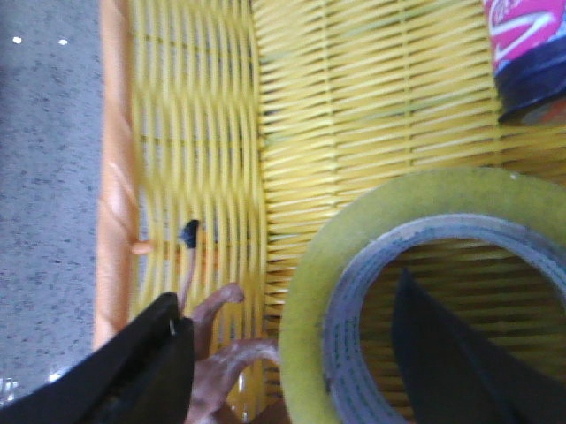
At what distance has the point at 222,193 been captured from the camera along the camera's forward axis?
200 mm

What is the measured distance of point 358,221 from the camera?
14.3 cm

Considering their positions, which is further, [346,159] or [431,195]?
[346,159]

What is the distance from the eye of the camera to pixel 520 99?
146mm

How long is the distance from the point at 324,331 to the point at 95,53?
0.238m

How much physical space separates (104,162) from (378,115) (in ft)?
0.398

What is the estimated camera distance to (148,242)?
0.179 metres

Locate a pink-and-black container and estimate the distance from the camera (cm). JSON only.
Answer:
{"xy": [531, 53], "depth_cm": 14.1}

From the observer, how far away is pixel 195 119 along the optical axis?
0.200 metres

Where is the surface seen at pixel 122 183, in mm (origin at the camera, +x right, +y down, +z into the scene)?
(-65, -8, 179)

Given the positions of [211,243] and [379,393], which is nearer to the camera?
[379,393]

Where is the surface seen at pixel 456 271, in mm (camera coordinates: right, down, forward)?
(71, 28, 176)

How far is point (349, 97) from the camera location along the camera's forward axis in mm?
205

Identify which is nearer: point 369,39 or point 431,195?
point 431,195

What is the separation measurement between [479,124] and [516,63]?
0.128ft

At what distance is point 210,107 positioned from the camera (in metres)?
0.205

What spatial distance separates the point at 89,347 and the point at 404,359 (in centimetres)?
19.8

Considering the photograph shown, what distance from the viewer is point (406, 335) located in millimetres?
104

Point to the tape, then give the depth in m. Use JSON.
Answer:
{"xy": [309, 291], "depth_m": 0.144}
